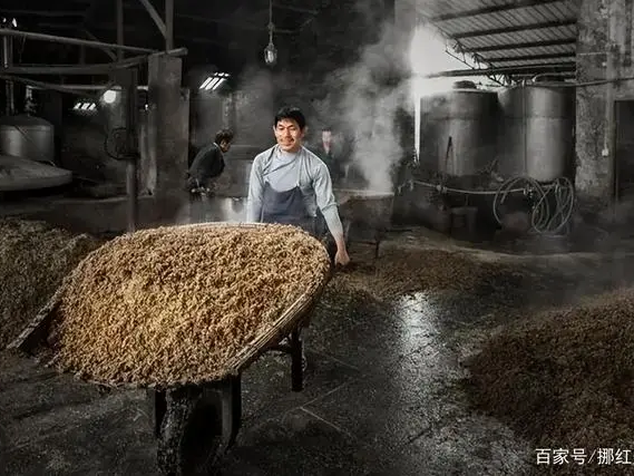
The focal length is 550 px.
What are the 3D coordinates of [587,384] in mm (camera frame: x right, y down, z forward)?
(1985, 1070, 3982)

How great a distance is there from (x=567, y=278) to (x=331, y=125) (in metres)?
7.76

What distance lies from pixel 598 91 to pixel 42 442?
11391 millimetres

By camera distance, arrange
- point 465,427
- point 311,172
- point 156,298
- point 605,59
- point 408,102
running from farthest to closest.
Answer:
point 408,102 > point 605,59 > point 311,172 > point 465,427 > point 156,298

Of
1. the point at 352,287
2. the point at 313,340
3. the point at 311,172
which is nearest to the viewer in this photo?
the point at 311,172

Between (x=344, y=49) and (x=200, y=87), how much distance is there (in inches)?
171

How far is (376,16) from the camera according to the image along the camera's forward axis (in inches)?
524

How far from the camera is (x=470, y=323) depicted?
582 cm

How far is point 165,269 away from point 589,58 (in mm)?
11023

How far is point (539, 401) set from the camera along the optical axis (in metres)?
3.86

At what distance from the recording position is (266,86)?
15.2 metres

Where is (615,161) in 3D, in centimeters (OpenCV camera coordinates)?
(606, -156, 1101)

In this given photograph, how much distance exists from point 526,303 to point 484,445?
10.7 feet

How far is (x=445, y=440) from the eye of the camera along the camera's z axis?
364cm

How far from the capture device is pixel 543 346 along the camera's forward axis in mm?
4608

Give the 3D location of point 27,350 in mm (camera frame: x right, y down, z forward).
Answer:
(-1459, 567, 2762)

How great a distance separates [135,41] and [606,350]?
13.4m

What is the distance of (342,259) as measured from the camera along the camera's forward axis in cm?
435

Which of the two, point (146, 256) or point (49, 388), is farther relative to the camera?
point (49, 388)

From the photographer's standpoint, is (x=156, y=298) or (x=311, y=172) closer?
(x=156, y=298)

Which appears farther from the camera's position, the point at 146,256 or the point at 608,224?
the point at 608,224

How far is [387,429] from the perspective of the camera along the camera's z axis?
3781 millimetres

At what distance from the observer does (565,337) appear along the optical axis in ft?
15.3
